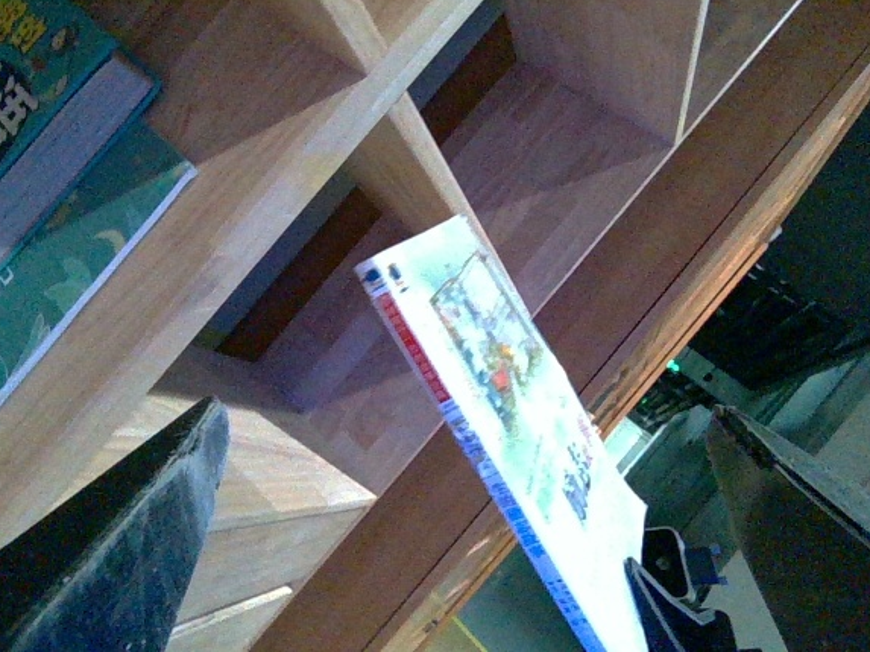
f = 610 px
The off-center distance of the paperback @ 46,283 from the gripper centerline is twenty-one centimetres to the left.
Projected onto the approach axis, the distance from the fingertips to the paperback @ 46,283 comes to twenty-one centimetres.
